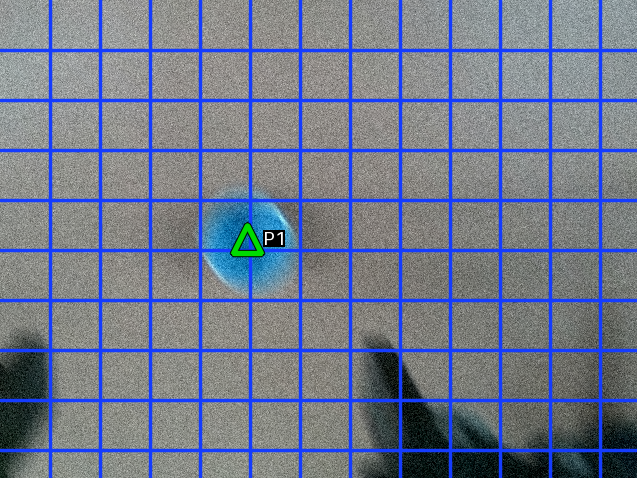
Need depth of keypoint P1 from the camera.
56.6cm
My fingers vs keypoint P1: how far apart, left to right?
right: 1.4cm
